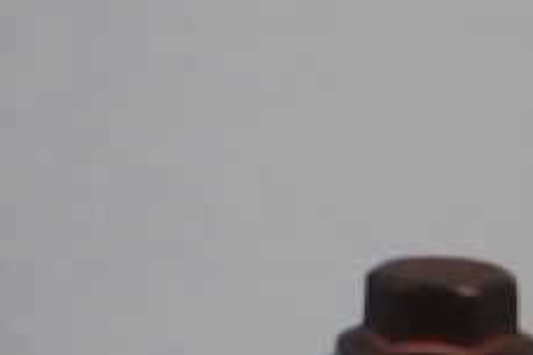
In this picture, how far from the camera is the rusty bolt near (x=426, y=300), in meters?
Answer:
approx. 0.108m
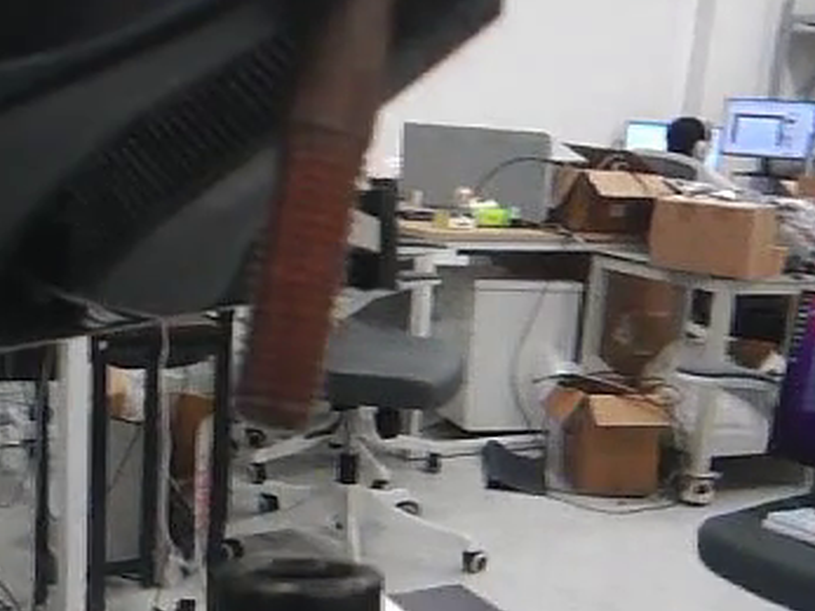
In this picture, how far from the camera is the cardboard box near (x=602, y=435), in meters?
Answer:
approx. 3.375m
